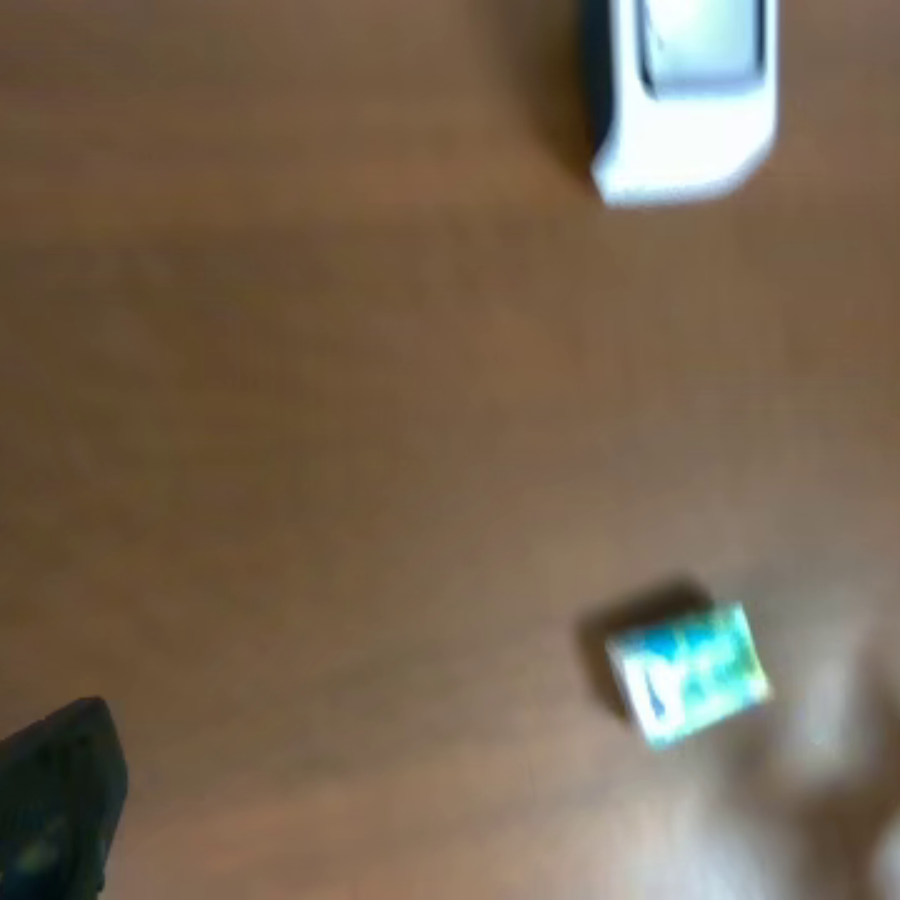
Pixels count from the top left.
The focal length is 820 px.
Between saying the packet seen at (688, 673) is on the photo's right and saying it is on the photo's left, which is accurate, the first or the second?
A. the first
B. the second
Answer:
A. the first
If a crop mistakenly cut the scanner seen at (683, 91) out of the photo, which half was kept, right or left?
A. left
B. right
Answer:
A. left
